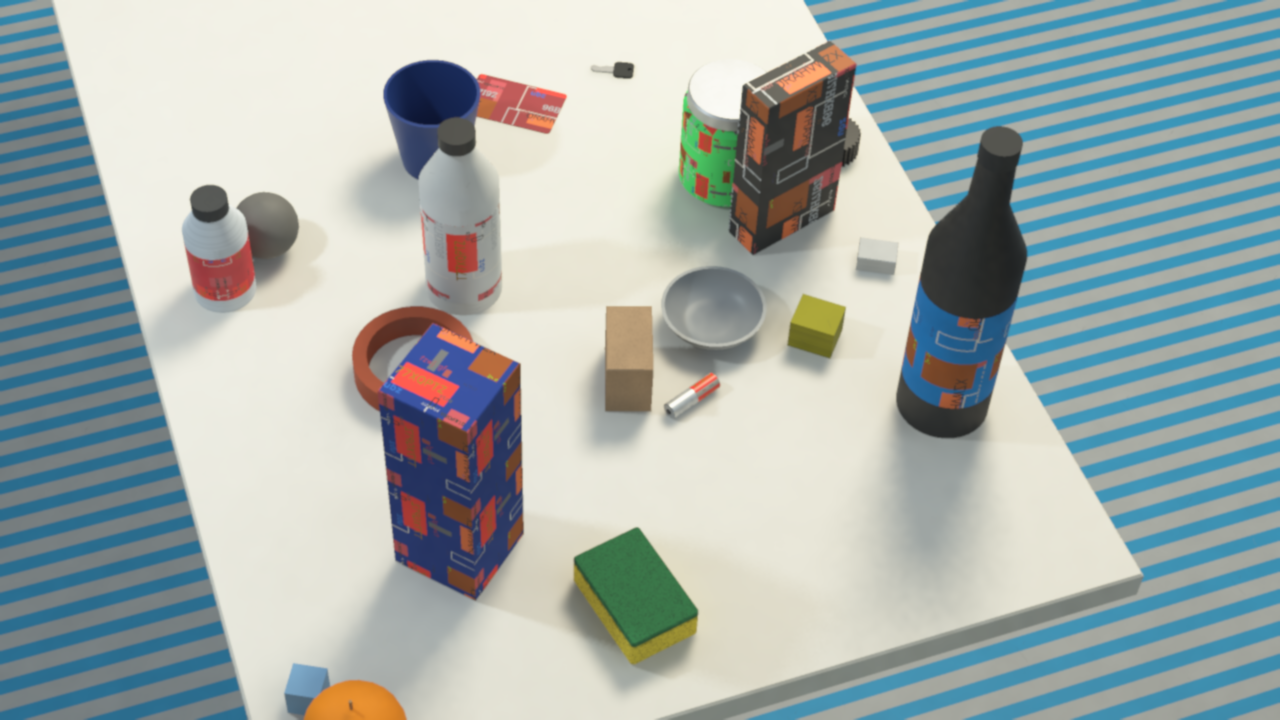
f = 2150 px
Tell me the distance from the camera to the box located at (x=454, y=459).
1.5 m
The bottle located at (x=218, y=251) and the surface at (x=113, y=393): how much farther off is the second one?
1.1 m
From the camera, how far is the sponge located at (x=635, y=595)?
1.6 m
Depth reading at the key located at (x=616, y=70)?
2.0 m
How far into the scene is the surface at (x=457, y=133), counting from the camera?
1.7 m
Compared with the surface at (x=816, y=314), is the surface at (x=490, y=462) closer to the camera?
yes
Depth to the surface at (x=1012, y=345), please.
2.9 m
